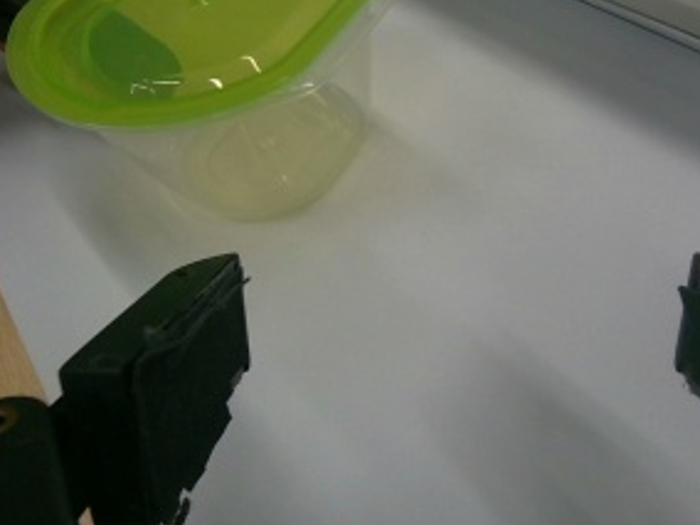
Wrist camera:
1. Please tell me the depth of the spot at <644, 87> as seen from the camera. Give it in cm. Roughly is fine.
18 cm.
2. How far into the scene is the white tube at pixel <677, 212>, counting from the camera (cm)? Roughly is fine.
White tube not found.
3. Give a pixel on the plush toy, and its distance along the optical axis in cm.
No plush toy in view.
